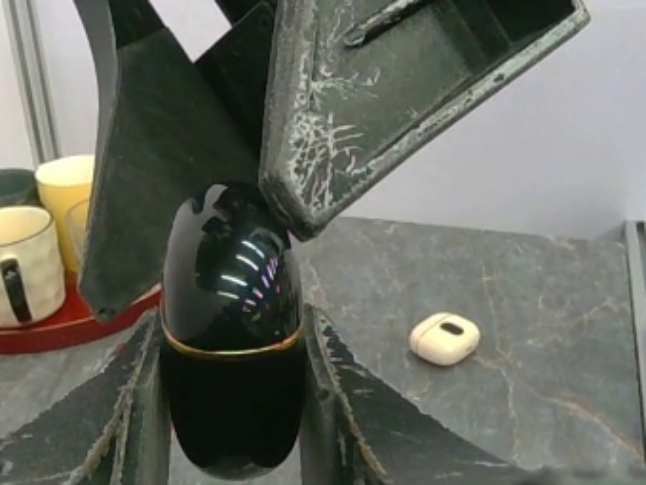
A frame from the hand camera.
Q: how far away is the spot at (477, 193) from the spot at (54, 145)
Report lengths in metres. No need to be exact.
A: 0.56 m or so.
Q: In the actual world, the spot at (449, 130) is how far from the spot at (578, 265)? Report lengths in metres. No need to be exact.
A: ~0.20 m
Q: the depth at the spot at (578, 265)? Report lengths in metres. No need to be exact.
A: 0.74 m from the camera.
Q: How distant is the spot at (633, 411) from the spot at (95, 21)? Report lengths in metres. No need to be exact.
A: It's about 0.47 m.
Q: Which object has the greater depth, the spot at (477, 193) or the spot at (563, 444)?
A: The more distant is the spot at (477, 193).
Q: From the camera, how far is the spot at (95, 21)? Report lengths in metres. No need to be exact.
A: It's about 0.23 m away.
